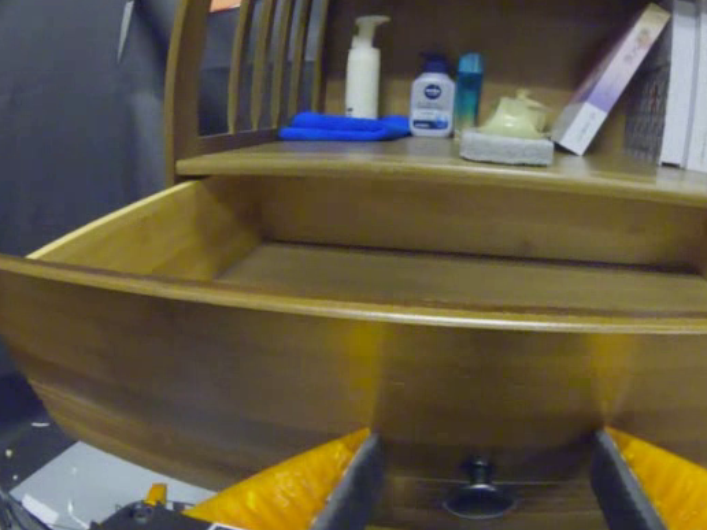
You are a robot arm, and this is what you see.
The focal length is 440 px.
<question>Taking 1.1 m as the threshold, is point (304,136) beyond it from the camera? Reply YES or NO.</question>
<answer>NO</answer>
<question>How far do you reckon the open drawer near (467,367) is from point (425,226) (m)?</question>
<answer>I'd say 0.325 m.</answer>
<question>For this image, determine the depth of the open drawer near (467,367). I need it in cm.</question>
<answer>The camera is 12.8 cm from the open drawer near (467,367).</answer>
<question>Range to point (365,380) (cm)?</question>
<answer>14.0 cm, roughly.</answer>
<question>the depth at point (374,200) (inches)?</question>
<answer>Around 17.4 in.</answer>
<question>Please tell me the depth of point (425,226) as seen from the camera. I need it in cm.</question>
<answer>That's 44.1 cm.</answer>
